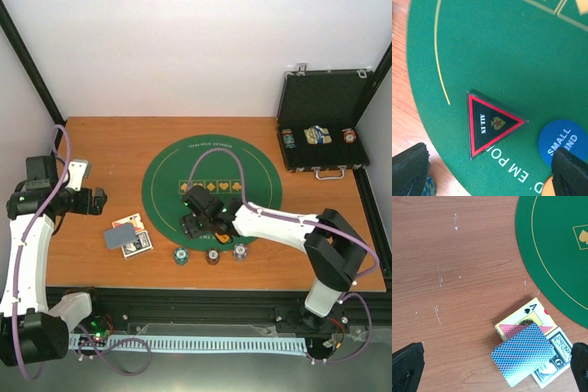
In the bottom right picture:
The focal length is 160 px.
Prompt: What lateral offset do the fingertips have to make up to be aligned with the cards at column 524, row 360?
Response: right 4.4 centimetres

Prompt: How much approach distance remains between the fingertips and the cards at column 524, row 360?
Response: 11.5 centimetres

